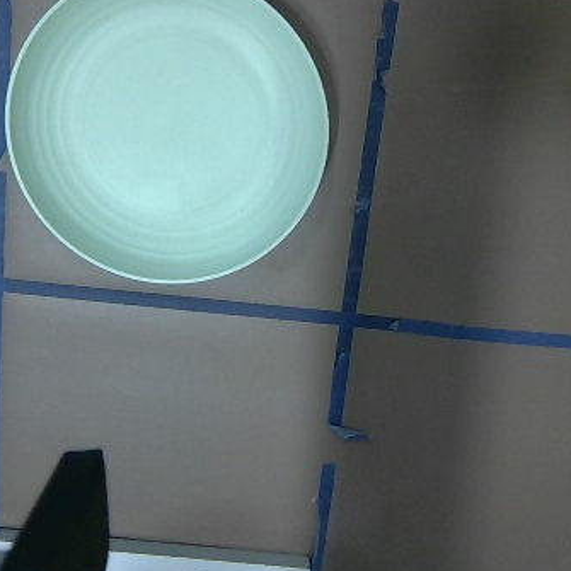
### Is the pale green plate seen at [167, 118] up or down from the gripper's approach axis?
up

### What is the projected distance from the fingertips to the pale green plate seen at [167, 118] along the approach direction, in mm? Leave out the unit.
360

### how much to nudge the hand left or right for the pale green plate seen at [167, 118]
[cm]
9 to the left

